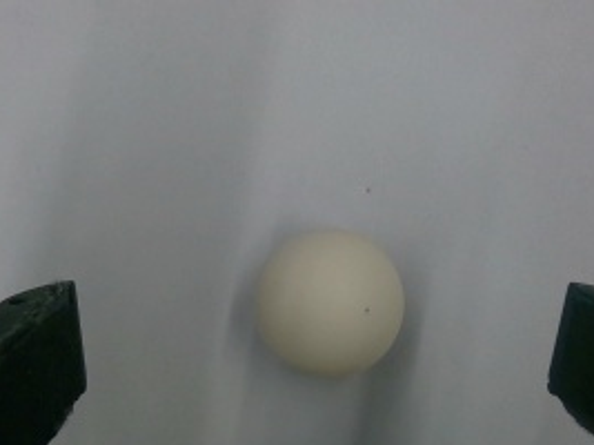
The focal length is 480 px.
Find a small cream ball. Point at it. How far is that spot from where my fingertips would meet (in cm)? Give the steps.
Where the fingertips would meet: at (315, 299), depth ≈ 11.4 cm
Small cream ball: at (332, 303), depth ≈ 11.6 cm
Ahead = object depth − fingertip depth = 11.6 − 11.4 = 0.2 cm
Right of the fingertips ≈ 0.4 cm
Down from the fingertips ≈ 0.1 cm
Straight-line distance = √(ahead² + right² + down²) = √(0.2² + 0.4² + 0.1²) = 0.5 cm
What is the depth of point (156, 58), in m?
0.170
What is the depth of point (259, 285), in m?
0.127
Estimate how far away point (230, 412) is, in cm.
15.8
